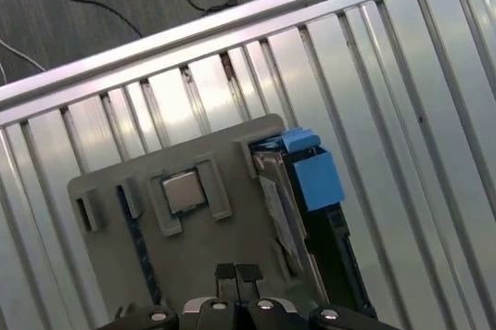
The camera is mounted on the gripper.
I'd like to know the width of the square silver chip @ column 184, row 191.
Around 3.2 centimetres

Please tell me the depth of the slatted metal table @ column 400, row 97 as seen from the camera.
Around 35.3 centimetres

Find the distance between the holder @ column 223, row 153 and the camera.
Around 33.7 centimetres

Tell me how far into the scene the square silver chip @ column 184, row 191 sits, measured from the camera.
Around 32.8 centimetres

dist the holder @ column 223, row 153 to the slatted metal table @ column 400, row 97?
Around 17.9 centimetres

